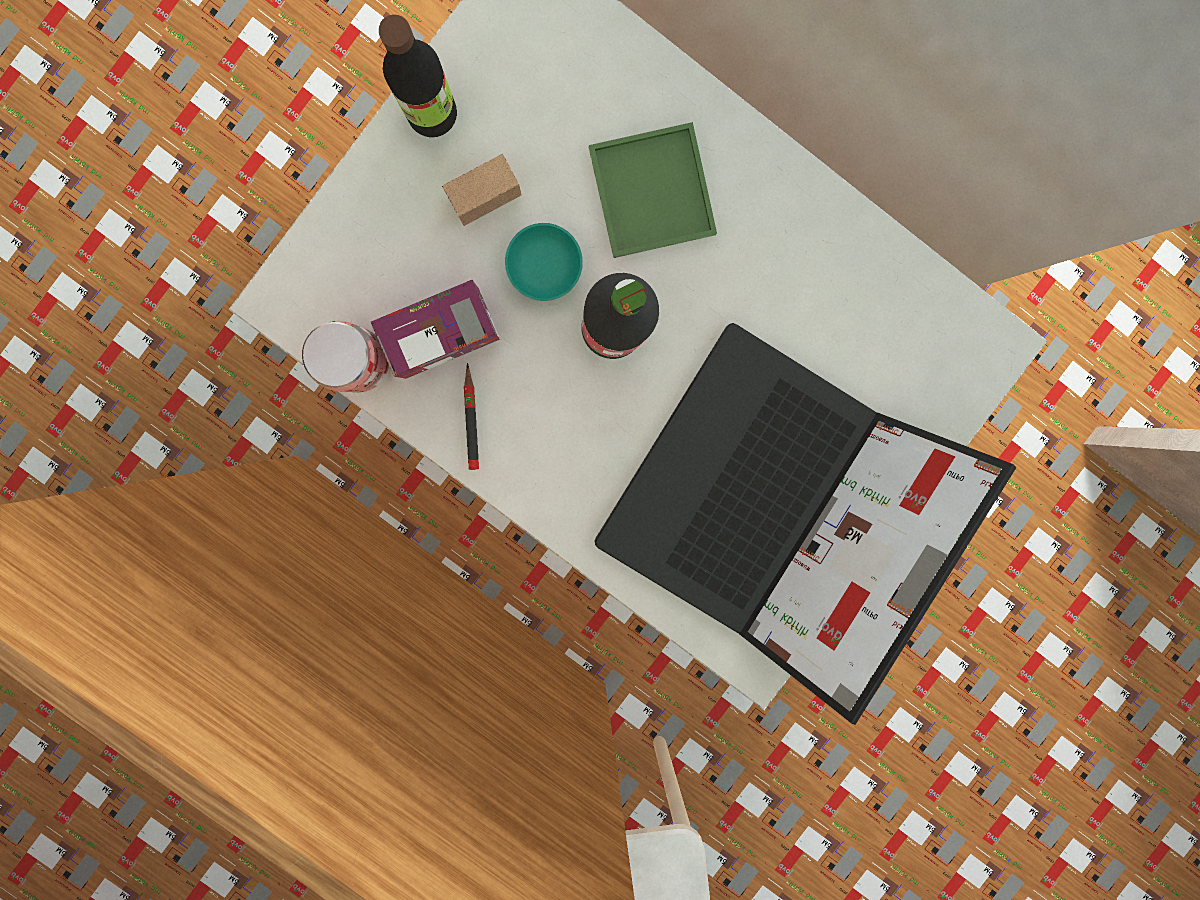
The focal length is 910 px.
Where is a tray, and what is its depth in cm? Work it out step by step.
Pixel: (652, 190)
Endpoints: (640, 134), (665, 246)
Apparent size = √((665 - 640)² + (246 - 134)²) = 115 px
True size ≈ 13.7 cm
Depth = focal length · true size / apparent size = 910 · 13.7 / 115 = 108.4 cm
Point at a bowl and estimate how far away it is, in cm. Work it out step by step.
Pixel: (543, 261)
Endpoints: (505, 262), (582, 262)
Apparent size = 582 - 505 = 77 px
True size ≈ 9.2 cm
Depth = focal length · true size / apparent size = 910 · 9.2 / 77 = 108.7 cm
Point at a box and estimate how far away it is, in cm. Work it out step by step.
Pixel: (435, 330)
Endpoints: (384, 351), (486, 309)
Apparent size = √((486 - 384)² + (351 - 309)²) = 110 px
True size ≈ 12.4 cm
Depth = focal length · true size / apparent size = 910 · 12.4 / 110 = 102.6 cm
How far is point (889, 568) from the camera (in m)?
0.99
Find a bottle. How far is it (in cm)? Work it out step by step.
Pixel: (416, 79)
Endpoints: (390, 87), (439, 63)
Apparent size = √((439 - 390)² + (87 - 63)²) = 55 px
True size ≈ 5.6 cm
Depth = focal length · true size / apparent size = 910 · 5.6 / 55 = 92.7 cm
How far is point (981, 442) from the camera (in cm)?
200.3
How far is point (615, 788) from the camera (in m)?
1.43
